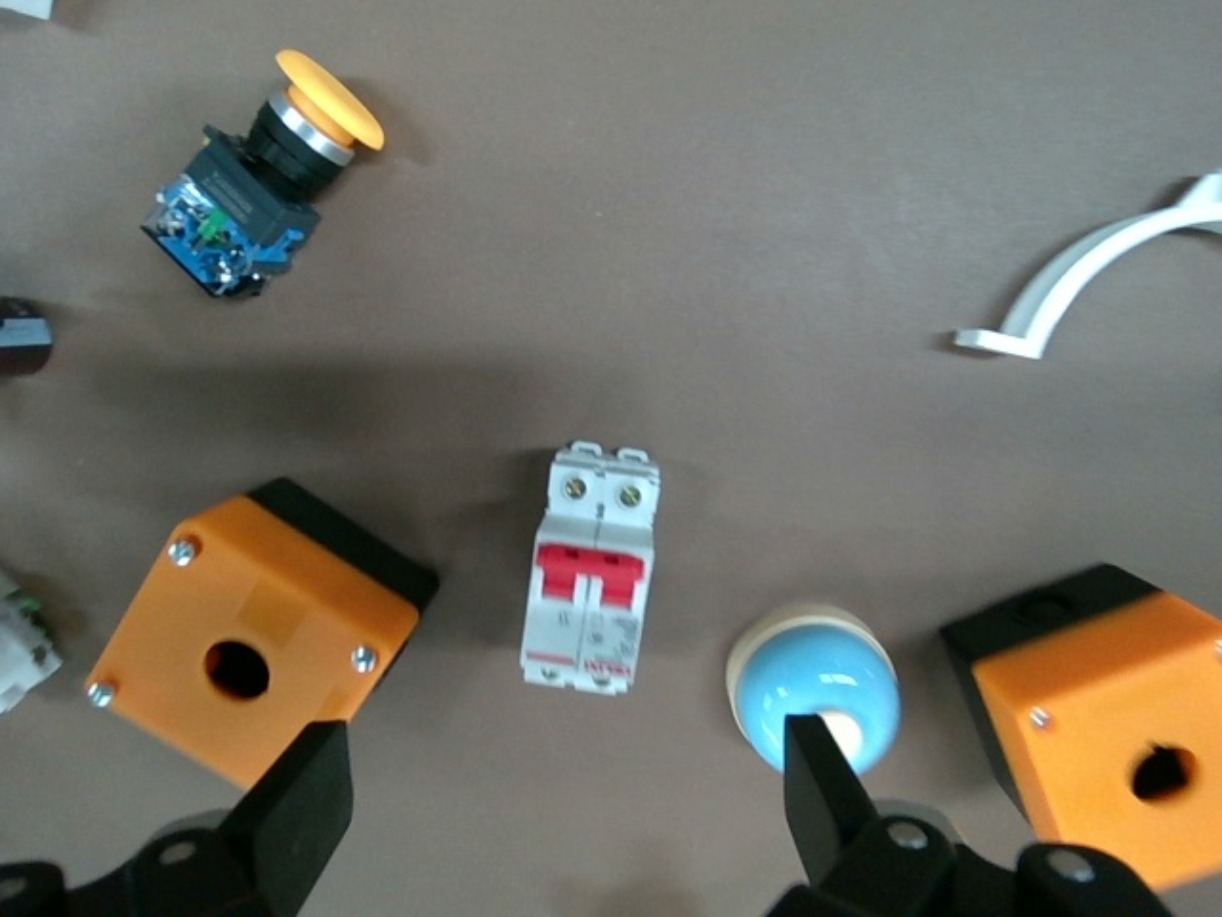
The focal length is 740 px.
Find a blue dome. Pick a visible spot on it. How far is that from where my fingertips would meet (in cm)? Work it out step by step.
Where the fingertips would meet: at (566, 730), depth ≈ 16.4 cm
Blue dome: at (814, 688), depth ≈ 25.3 cm
Ahead = object depth - fingertip depth = 25.3 - 16.4 = 8.9 cm
Right of the fingertips ≈ 7.9 cm
Down from the fingertips ≈ 1.8 cm
Total distance = √(ahead² + right² + down²) = √(8.9² + 7.9² + 1.8²) = 12.0 cm
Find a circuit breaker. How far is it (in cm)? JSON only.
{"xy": [594, 570], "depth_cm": 21.5}
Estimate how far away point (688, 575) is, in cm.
28.8
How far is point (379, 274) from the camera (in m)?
0.27
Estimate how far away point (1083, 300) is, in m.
0.26
